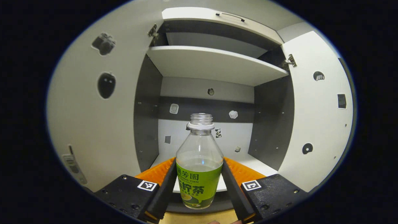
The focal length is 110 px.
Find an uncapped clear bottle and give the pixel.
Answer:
(200,166)

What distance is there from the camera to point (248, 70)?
318mm

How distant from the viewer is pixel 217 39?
0.320 m

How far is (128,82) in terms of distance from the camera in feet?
0.499

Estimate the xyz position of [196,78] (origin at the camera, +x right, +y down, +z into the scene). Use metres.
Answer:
(-0.009, -0.175, 0.452)

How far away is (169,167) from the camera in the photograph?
0.356 feet

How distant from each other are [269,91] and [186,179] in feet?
1.556

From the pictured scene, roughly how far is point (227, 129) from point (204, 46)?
46.3 cm

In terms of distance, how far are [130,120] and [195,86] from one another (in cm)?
34.1

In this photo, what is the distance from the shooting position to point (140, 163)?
9.05 inches

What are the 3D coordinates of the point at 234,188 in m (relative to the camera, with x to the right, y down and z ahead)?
(0.032, 0.078, 0.066)

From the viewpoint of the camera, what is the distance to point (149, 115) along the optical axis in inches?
12.90

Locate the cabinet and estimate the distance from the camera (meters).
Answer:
(216, 63), 0.299 meters

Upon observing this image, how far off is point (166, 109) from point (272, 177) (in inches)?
17.37

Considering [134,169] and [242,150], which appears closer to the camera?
[134,169]

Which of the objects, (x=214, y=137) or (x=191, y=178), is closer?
(x=191, y=178)

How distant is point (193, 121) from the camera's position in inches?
4.92

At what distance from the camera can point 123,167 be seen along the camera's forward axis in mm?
125

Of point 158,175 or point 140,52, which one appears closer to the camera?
point 158,175
